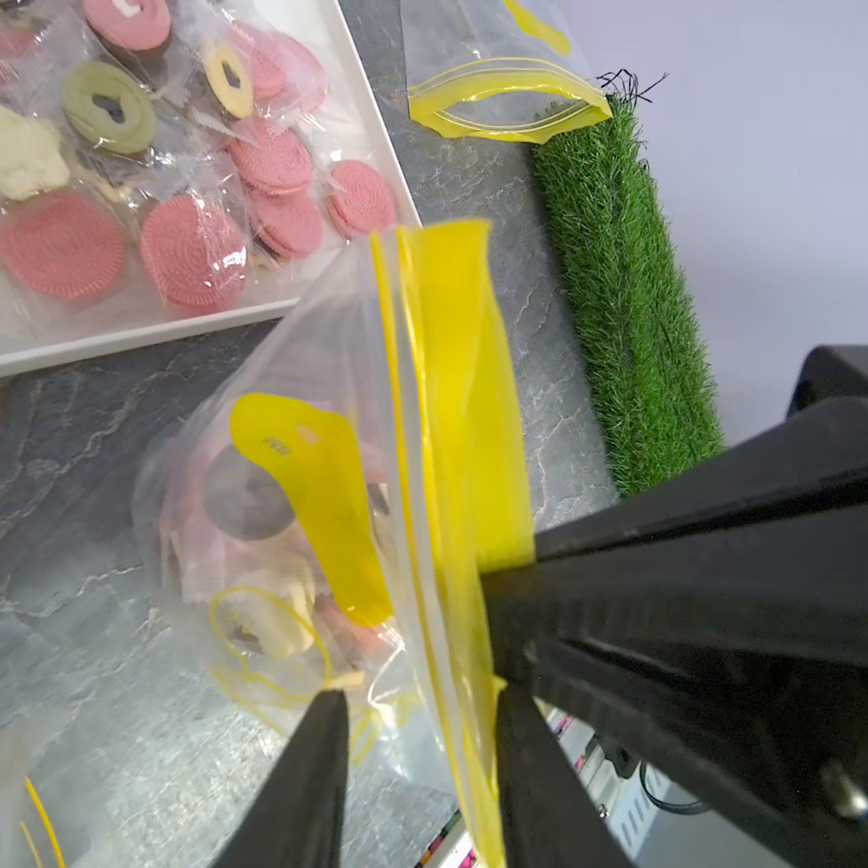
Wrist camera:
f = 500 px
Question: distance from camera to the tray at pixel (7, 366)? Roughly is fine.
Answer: It's roughly 19 cm from the lens.

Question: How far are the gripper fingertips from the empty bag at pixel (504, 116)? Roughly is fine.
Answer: Distance is 41 cm.

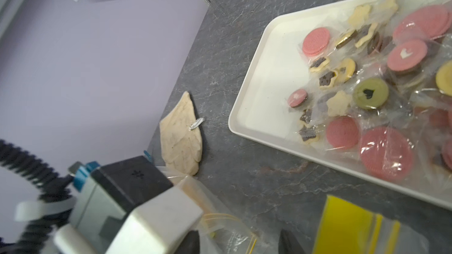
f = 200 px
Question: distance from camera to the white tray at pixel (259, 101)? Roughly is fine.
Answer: It's roughly 37 cm from the lens.

